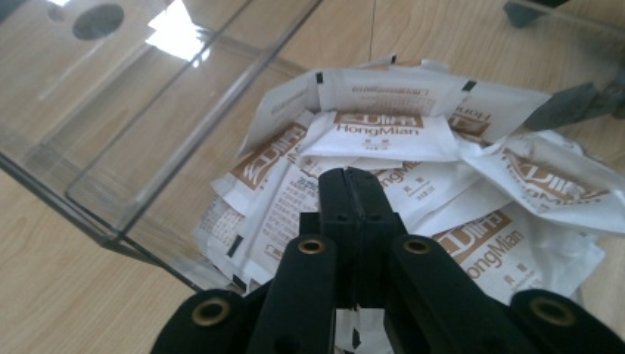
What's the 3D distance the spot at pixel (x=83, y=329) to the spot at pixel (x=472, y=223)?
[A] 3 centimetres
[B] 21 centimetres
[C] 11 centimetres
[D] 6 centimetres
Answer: B
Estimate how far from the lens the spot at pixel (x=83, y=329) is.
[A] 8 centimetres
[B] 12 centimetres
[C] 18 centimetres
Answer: C
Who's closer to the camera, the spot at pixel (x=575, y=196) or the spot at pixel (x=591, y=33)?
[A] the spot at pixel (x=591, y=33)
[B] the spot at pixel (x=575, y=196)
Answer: B
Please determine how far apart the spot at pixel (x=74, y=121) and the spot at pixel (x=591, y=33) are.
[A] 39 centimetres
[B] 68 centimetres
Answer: A
